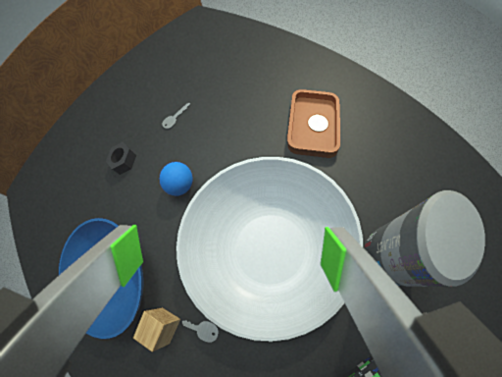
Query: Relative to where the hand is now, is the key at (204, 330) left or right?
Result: left
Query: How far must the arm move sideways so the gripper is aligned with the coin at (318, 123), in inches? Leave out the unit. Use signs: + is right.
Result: 3.9
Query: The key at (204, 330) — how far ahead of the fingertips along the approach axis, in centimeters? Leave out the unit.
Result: 7.3
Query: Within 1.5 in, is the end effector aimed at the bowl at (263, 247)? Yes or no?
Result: no
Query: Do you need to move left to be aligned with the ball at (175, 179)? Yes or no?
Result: yes
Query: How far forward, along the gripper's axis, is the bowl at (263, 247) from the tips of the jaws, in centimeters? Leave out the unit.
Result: 11.7
